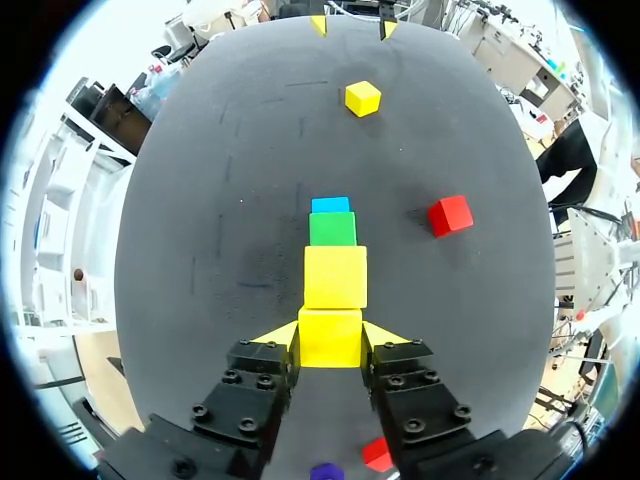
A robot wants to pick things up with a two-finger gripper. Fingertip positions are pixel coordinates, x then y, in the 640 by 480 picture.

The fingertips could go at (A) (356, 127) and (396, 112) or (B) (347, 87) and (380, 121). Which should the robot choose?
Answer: B

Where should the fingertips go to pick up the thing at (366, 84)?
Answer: [[339, 110], [383, 99]]

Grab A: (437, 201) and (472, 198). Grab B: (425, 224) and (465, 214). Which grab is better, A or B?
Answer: B

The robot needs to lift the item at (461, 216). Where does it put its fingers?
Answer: [[426, 191], [459, 250]]

